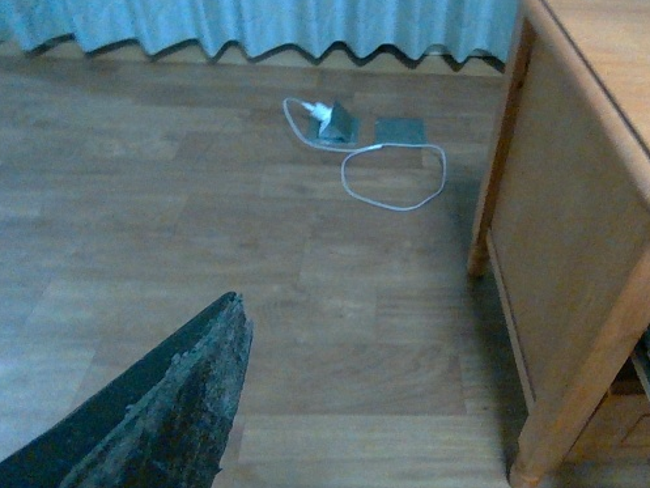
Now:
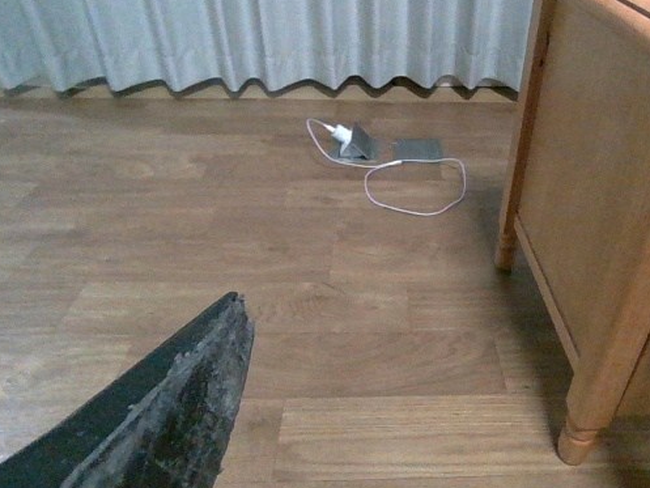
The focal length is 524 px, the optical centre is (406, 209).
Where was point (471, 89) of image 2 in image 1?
[460, 61]
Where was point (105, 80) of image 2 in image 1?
[74, 38]
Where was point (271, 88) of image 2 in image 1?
[250, 53]
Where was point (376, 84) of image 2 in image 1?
[360, 53]
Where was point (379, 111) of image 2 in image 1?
[363, 83]
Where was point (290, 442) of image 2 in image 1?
[249, 463]
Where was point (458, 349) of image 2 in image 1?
[422, 365]
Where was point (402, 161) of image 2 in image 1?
[382, 145]
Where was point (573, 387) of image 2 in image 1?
[526, 429]
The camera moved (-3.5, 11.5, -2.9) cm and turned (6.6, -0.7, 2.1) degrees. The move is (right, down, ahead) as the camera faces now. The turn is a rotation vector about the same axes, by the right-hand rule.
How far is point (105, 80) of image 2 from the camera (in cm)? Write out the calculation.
In image 1: (74, 38)
Lens distortion: small
Without the rotation = (74, 38) rotated by (-6.6, 0.7, -2.1) degrees = (87, 115)
Parallax in y = 115 - 80 = 35 px
Pixels from centre = 115 - 209 = -94 px
Depth = (focal length × move down - pixels from centre × move ahead) / parallax = (524 × 11.5 - (-94) × (-2.9)) / 35 = (6026 - 272.6) / 35 = 5753.4 / 35 = 164.4 cm
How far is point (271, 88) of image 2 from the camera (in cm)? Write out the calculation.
In image 1: (250, 53)
Lens distortion: small
Without the rotation = (250, 53) rotated by (-6.6, 0.7, -2.1) degrees = (257, 123)
Parallax in y = 123 - 88 = 35 px
Pixels from centre = 123 - 209 = -86 px
Depth = (focal length × move down - pixels from centre × move ahead) / parallax = (524 × 11.5 - (-86) × (-2.9)) / 35 = (6026 - 249.4) / 35 = 5776.6 / 35 = 165.0 cm
